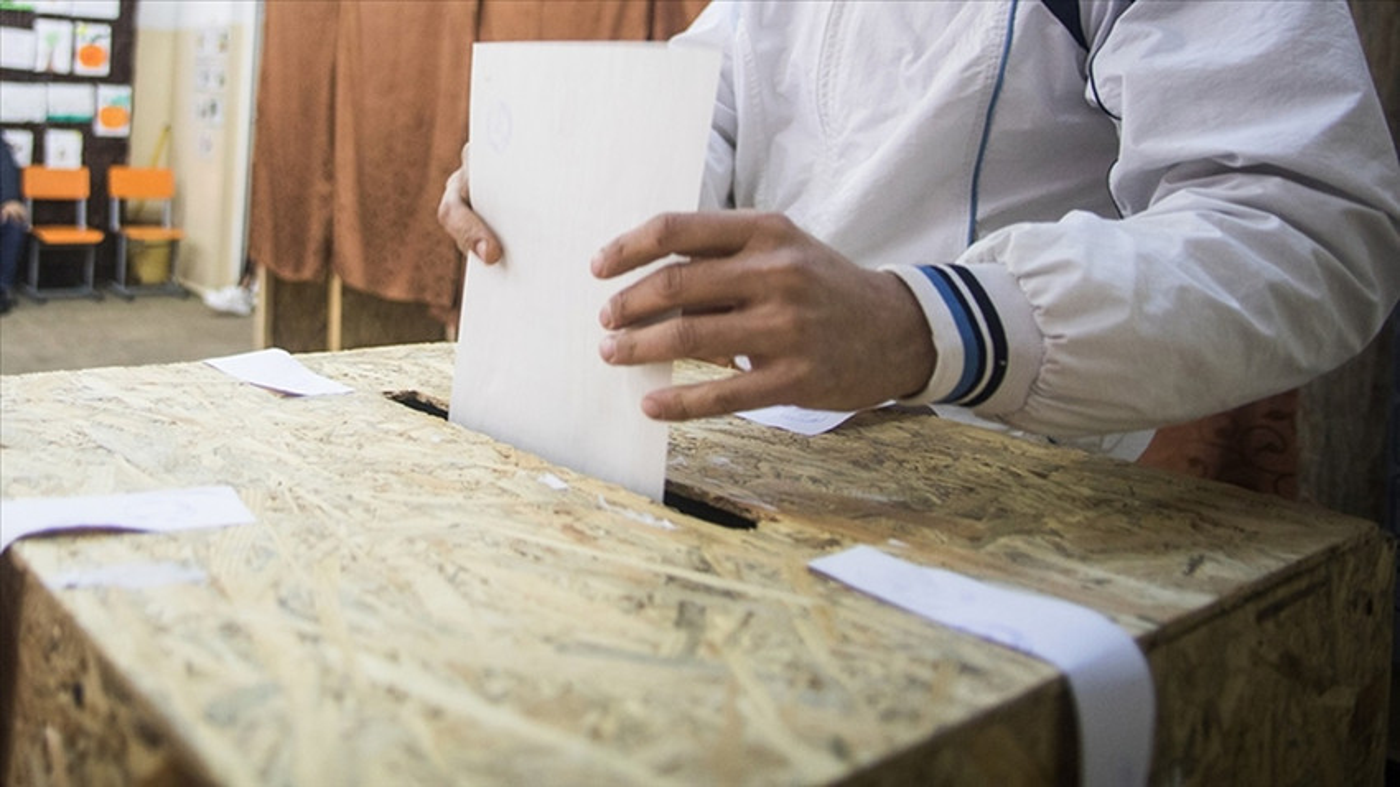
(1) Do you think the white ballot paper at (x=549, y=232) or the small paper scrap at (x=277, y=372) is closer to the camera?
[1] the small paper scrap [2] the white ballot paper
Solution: [2] the white ballot paper
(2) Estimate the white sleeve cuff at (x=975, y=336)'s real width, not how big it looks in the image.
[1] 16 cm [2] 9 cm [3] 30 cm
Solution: [2] 9 cm
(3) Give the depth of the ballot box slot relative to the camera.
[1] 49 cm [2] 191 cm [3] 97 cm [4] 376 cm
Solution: [3] 97 cm
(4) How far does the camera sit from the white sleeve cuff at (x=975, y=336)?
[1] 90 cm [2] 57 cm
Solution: [1] 90 cm
